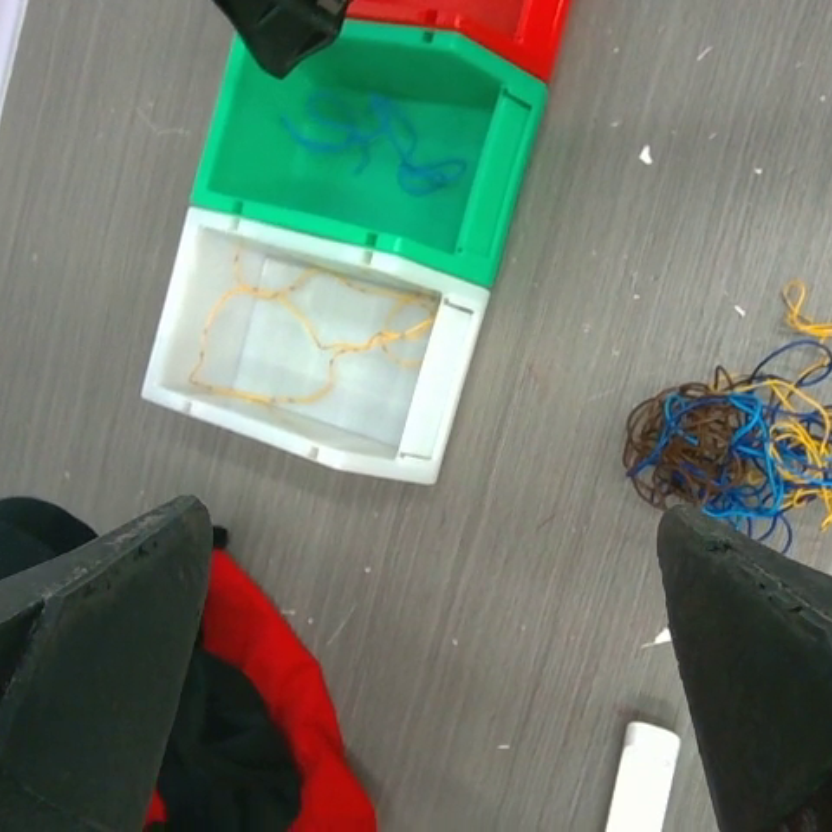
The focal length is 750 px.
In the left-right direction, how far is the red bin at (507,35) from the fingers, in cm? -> Right: 3.9 centimeters.
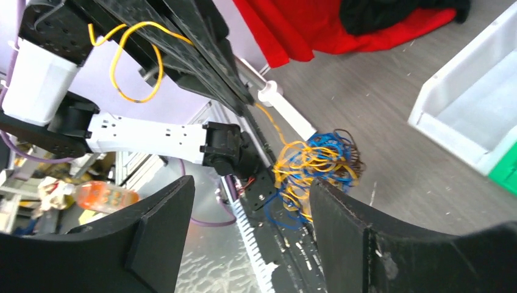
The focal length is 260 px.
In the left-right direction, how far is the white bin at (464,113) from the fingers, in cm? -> Right: 30.6 centimeters.
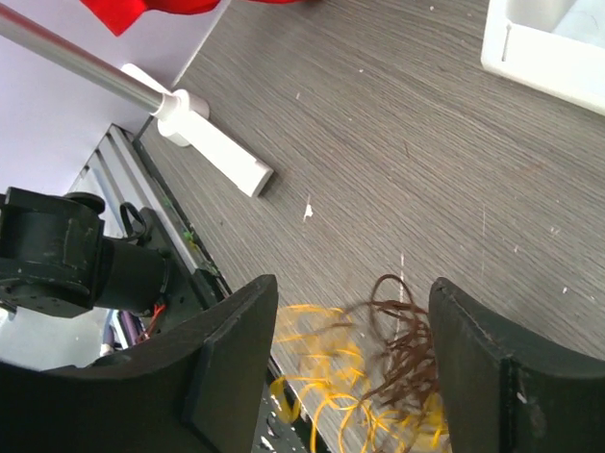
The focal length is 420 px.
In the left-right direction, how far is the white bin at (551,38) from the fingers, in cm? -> Right: 10.5 centimeters.
